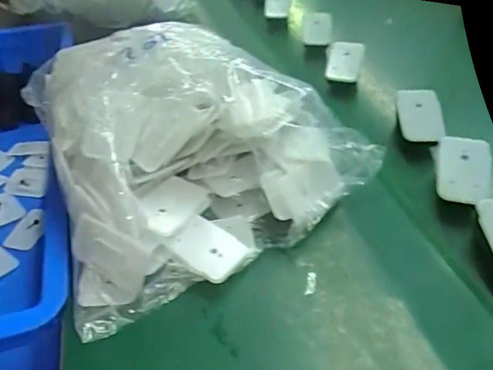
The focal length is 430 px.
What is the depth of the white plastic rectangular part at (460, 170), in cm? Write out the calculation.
Edge pixels: (464, 138), (464, 203)
True size ≈ 5.8 cm
Apparent size = 203 − 138 = 65 px
Depth = focal length × true size ÷ apparent size = 430 × 5.8 ÷ 65 = 38.4 cm
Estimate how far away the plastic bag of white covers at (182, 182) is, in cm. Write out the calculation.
Edge pixels: (74, 300), (384, 149)
True size ≈ 33.8 cm
Apparent size = √((384 − 74)² + (300 − 149)²) = 345 px
Depth = focal length × true size ÷ apparent size = 430 × 33.8 ÷ 345 = 42.1 cm
